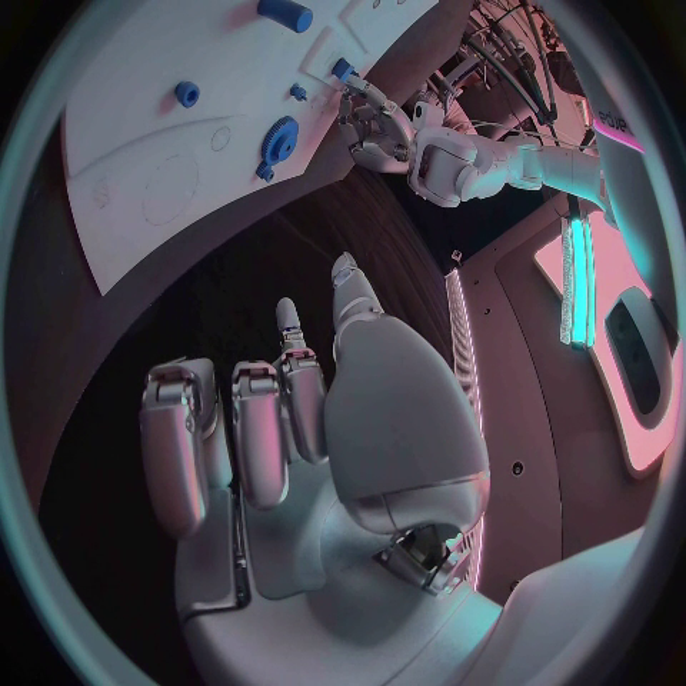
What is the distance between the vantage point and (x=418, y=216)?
6.892 ft

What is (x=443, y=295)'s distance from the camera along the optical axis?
2.11 m

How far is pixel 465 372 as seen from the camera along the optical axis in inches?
58.37

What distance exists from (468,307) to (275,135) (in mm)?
2241

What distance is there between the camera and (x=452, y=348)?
178.3 centimetres

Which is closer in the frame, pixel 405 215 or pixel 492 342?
pixel 492 342

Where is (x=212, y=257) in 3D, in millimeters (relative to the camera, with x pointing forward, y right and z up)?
(285, -222, 120)

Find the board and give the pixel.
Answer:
(143, 159)

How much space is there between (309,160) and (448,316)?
213.6 cm

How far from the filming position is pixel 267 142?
18.0 centimetres

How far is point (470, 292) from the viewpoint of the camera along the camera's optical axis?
189.0 cm

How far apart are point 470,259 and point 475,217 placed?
452mm

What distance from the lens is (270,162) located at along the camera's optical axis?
210 mm

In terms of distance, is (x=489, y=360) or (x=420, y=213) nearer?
(x=489, y=360)

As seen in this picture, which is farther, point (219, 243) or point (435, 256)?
point (435, 256)

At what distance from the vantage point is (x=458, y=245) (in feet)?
6.93

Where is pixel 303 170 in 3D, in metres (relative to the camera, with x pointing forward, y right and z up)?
(0.348, -0.073, 0.296)

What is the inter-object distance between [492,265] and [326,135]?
2.42m
